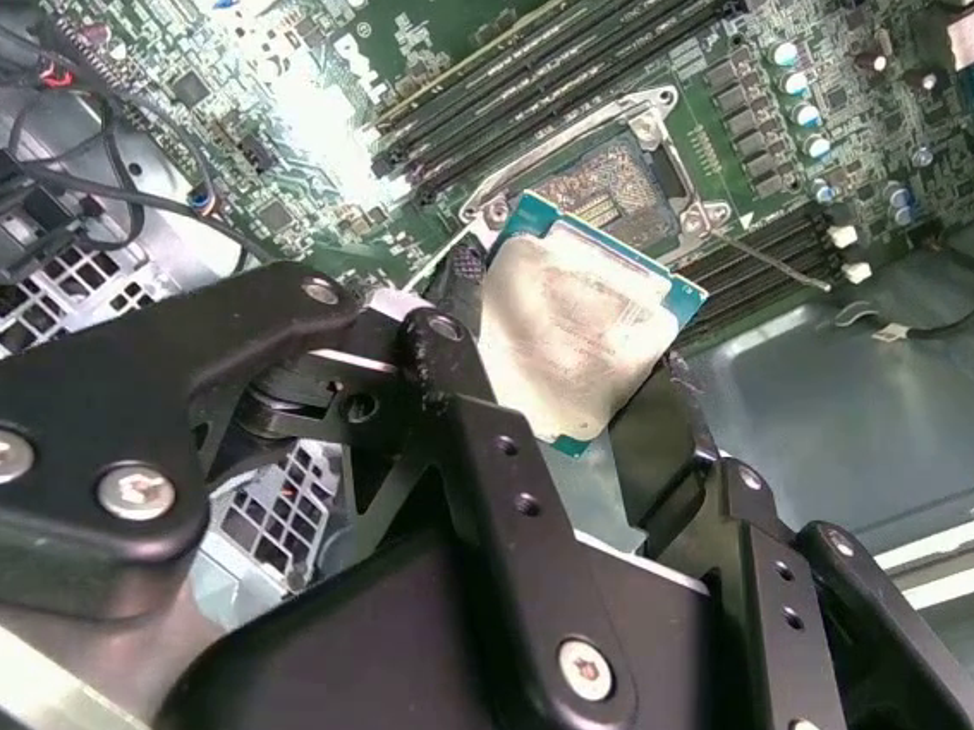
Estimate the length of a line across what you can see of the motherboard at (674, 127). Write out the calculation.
True size ≈ 32.2 cm
Edges: (186, 127), (973, 127)
Apparent size = 973 − 186 = 787 px
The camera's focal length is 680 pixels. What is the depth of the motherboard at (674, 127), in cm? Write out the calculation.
Distance from the camera = focal length × true size ÷ apparent size = 680 × 32.2 ÷ 787 = 27.8 cm
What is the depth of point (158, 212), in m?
0.315
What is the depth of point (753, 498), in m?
0.114
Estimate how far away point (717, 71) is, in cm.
26.0
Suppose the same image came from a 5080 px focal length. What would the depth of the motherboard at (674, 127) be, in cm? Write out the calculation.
Distance from the camera = focal length × true size ÷ apparent size = 5080 × 32.2 ÷ 787 = 207.8 cm
